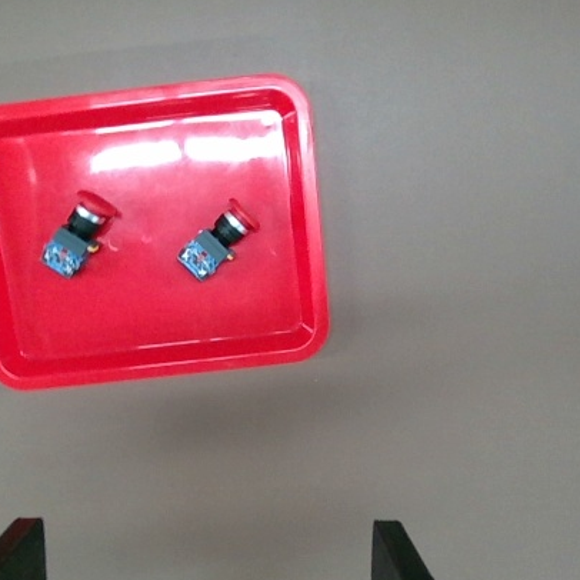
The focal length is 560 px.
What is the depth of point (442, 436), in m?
0.579
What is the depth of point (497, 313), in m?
0.555
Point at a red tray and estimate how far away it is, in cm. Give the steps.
Location: (166, 152)
Endpoints: (122, 91), (154, 374)
Size in the image = sqrt((154 - 122)^2 + (374 - 91)^2) = 285 px
Real size ≈ 25.8 cm
Depth = focal length * real size / size in the image = 560 * 25.8 / 285 = 50.7 cm
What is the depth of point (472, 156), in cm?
52.6
